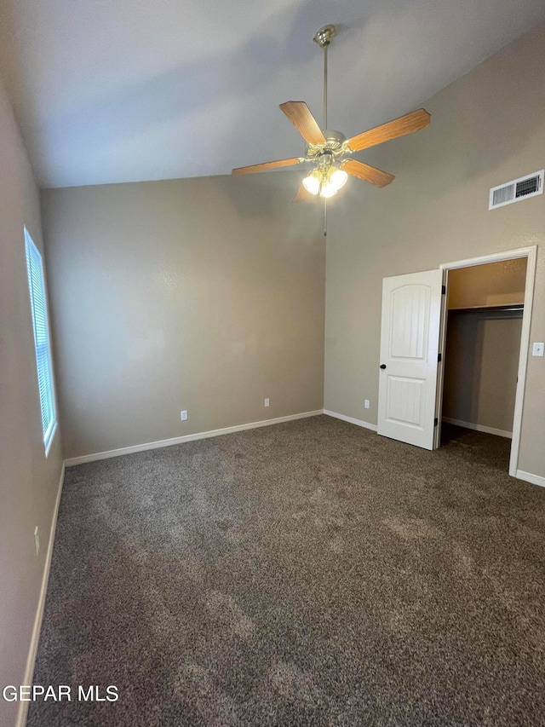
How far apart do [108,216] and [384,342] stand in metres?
3.52

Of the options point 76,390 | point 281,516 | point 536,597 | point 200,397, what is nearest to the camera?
point 536,597

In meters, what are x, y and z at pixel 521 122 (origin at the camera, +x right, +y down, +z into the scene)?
(2.12, -2.05, 2.57)

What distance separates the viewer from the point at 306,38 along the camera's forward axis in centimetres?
200

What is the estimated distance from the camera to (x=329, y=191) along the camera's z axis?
221cm

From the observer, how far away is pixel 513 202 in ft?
8.74

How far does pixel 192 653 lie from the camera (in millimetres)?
1354

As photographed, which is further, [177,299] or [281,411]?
[281,411]

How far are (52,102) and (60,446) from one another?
2900 millimetres

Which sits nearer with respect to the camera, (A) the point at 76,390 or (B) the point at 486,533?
(B) the point at 486,533

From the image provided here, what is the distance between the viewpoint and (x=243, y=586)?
1707 millimetres

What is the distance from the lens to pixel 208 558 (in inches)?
75.8

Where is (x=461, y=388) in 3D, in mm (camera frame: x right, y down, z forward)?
(2734, 356, 4359)

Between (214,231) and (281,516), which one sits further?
(214,231)

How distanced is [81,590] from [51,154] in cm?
316

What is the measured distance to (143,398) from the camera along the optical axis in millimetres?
3588

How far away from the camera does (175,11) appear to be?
1.58 metres

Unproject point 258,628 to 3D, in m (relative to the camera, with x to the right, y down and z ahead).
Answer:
(-0.07, 1.28, 1.46)

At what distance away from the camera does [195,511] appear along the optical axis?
7.96ft

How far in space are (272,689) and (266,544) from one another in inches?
32.7

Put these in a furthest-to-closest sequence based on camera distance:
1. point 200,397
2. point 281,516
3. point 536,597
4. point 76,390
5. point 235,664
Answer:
point 200,397
point 76,390
point 281,516
point 536,597
point 235,664

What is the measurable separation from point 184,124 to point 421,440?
3.96 metres

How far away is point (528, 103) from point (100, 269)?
13.8ft
